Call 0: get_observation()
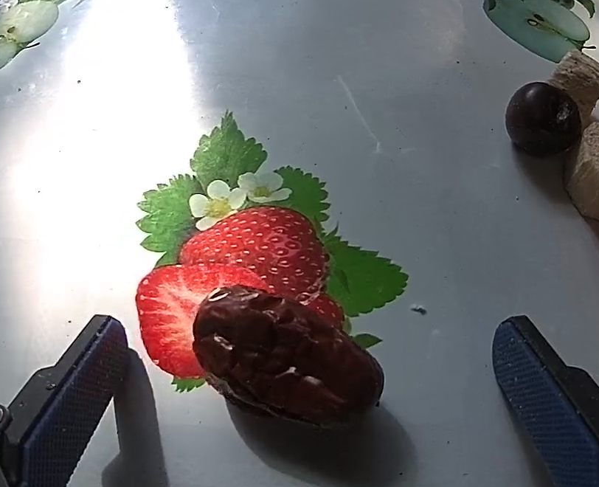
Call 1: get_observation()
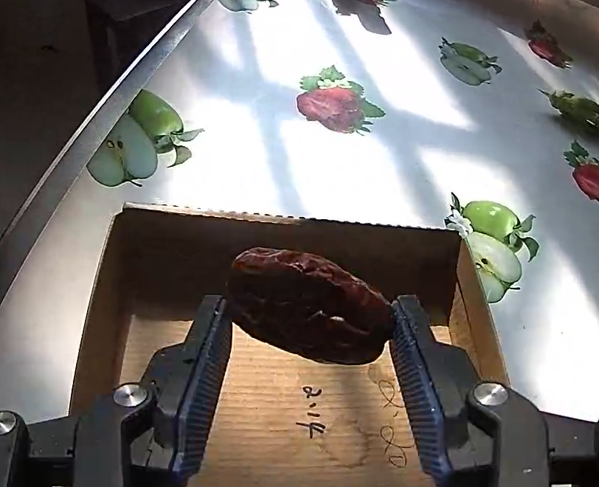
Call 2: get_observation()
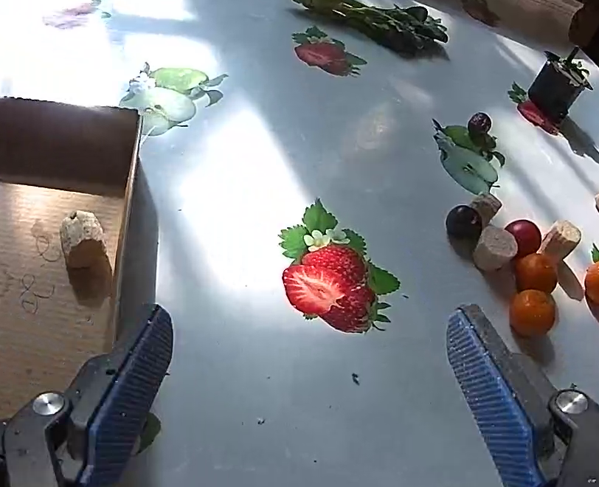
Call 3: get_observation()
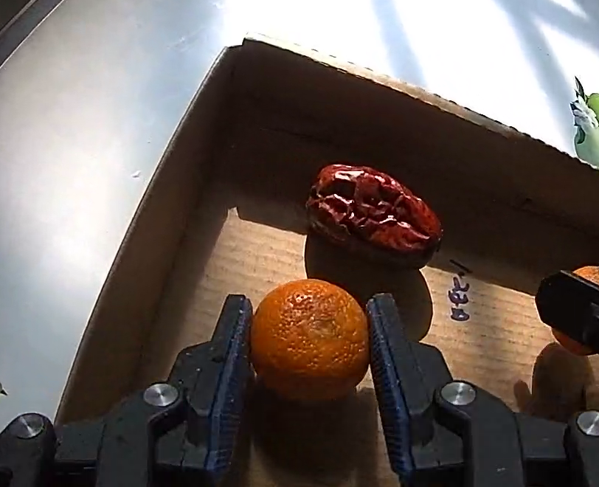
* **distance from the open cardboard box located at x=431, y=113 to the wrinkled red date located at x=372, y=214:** 1.7 in
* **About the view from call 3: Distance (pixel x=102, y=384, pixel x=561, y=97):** 10.2 in
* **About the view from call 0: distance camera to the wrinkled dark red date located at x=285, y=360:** 3.7 in
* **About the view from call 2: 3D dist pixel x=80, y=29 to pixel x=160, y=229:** 9.9 in
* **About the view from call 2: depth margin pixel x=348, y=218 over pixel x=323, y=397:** 3.0 in
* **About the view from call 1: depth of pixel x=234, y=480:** 7.9 in
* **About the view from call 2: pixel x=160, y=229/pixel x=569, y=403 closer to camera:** Pixel x=569, y=403
